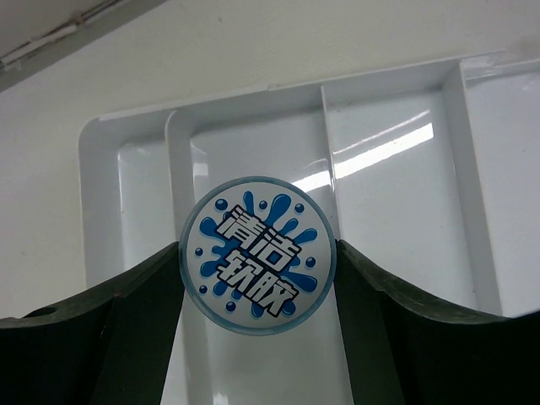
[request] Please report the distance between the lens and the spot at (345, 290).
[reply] 119 millimeters
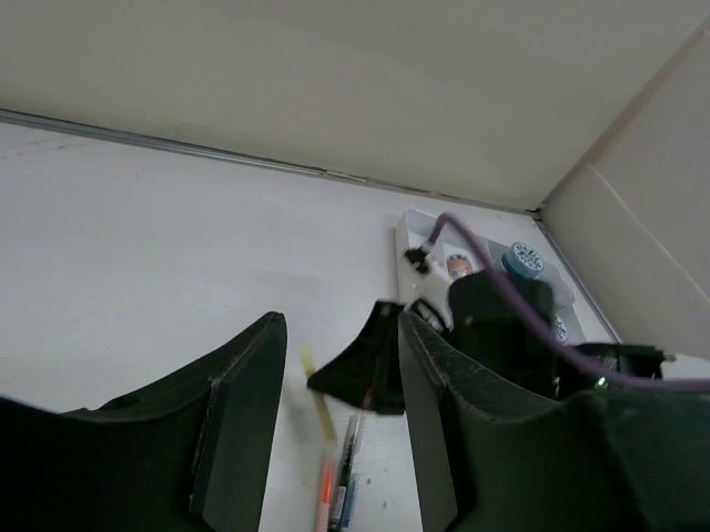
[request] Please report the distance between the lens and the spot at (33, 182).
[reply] 508 millimeters
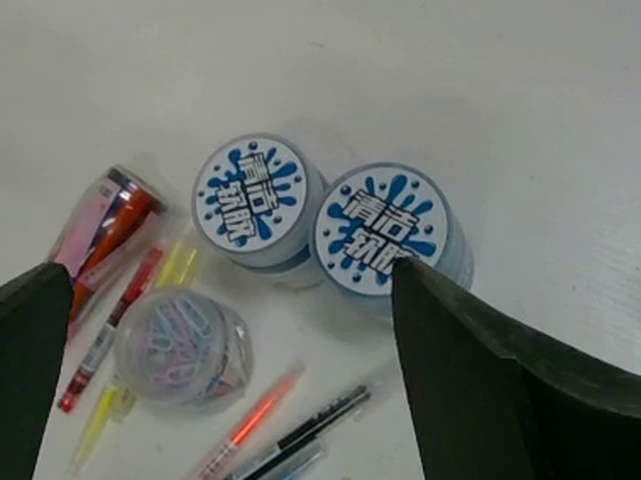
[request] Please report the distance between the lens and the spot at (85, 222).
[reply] 378 millimeters
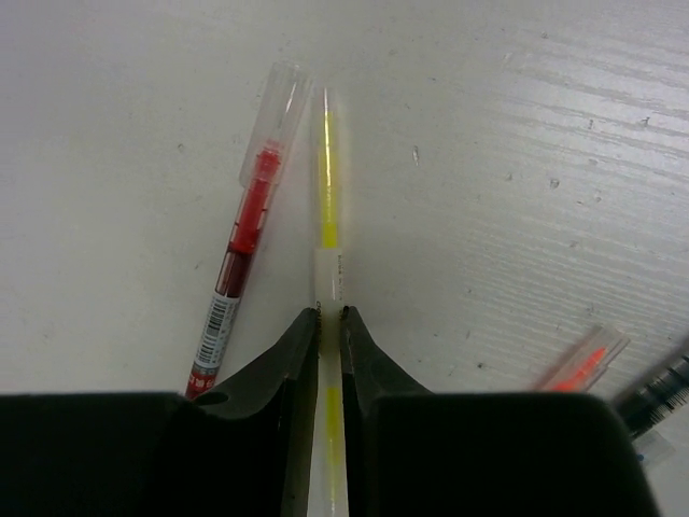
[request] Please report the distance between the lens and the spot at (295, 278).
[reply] 155 millimeters
